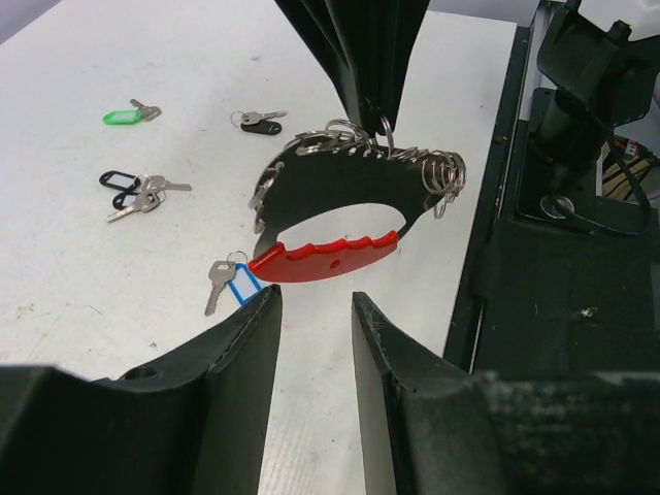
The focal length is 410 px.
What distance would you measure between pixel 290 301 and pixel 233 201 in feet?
0.420

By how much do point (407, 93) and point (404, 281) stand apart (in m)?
0.256

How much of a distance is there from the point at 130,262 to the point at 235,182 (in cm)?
12.9

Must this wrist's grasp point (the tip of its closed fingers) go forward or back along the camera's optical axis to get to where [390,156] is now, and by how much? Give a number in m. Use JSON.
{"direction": "forward", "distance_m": 0.038}

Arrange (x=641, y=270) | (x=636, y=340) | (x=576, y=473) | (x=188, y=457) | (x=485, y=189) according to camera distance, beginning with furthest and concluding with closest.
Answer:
(x=485, y=189), (x=641, y=270), (x=636, y=340), (x=188, y=457), (x=576, y=473)

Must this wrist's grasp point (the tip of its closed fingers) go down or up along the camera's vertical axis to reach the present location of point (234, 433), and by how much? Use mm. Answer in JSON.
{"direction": "down", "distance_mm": 20}

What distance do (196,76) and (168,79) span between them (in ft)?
0.118

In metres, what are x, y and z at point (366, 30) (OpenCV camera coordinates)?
(0.013, -0.073, 0.133)

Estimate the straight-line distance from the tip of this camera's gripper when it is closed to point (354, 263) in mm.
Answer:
95

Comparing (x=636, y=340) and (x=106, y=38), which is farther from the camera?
(x=106, y=38)

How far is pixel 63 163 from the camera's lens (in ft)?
1.465

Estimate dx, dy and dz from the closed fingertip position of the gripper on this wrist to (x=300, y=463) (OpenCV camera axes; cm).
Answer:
(-1.4, 12.8, 12.8)

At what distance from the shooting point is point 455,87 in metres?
0.488

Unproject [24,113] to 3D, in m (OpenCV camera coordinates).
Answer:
(-0.376, -0.171, 0.497)

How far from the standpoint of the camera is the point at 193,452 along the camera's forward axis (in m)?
0.061

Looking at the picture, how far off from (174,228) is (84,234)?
3.54 inches

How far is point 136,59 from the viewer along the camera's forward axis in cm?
55.1

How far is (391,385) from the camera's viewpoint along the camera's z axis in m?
0.067

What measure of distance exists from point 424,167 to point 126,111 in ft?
1.387

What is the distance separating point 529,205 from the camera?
379 millimetres

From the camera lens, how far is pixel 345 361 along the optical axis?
12.36 inches

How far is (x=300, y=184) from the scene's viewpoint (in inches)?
6.64

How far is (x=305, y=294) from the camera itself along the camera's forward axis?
34.7cm

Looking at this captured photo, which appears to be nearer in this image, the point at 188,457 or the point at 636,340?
the point at 188,457

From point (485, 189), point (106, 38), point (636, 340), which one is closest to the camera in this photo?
point (636, 340)

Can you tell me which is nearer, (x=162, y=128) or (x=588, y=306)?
(x=588, y=306)

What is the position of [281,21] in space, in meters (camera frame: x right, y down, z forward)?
(-0.068, -0.337, 0.588)
